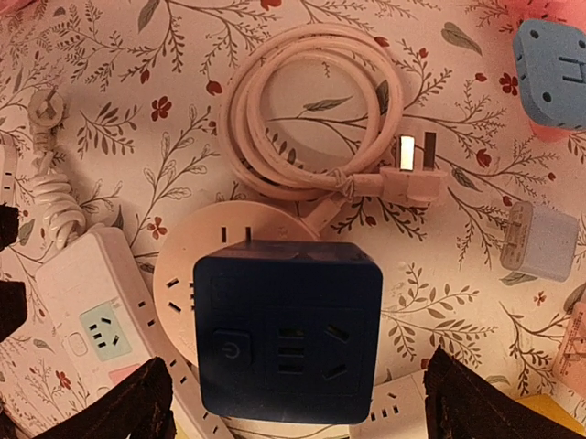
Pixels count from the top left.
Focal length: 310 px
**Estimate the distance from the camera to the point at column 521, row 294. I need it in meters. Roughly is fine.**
0.16

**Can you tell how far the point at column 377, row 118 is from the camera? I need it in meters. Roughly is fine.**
0.17

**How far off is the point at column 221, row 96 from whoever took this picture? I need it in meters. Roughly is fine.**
0.18

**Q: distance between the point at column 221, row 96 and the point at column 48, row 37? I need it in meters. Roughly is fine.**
0.22

